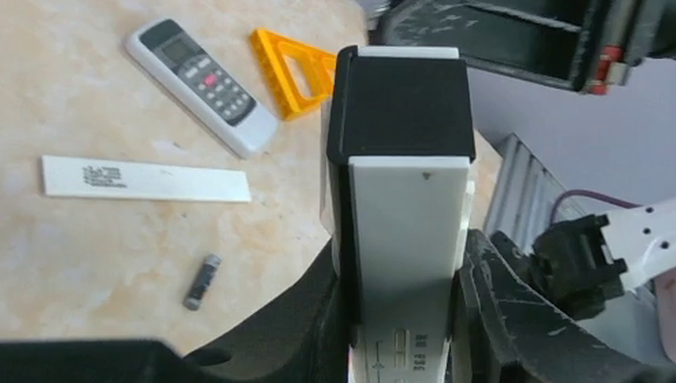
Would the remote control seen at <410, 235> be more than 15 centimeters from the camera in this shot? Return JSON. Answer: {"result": false}
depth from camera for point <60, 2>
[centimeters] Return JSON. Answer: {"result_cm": 47.2}
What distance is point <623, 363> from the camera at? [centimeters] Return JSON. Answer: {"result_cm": 7.6}
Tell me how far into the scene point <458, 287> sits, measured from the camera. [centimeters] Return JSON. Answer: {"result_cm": 11.6}
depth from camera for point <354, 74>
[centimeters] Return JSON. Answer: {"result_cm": 10.0}
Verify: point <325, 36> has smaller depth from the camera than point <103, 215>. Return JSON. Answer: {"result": false}
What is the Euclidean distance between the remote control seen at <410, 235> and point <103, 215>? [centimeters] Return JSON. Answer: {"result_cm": 35.4}
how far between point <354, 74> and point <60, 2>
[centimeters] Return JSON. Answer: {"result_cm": 44.6}
